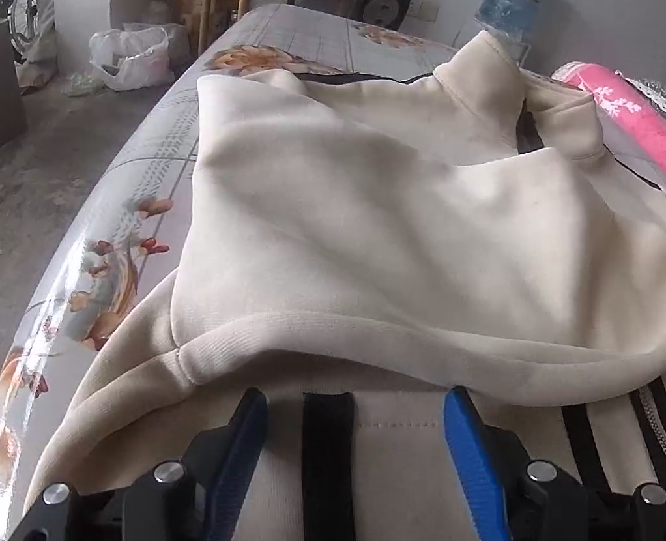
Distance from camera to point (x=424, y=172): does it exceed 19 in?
No.

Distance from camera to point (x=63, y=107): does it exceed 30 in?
Yes.

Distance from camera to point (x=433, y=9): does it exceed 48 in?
Yes.

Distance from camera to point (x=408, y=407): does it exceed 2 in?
Yes.

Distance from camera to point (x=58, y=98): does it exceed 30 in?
Yes.

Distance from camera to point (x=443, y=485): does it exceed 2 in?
Yes.

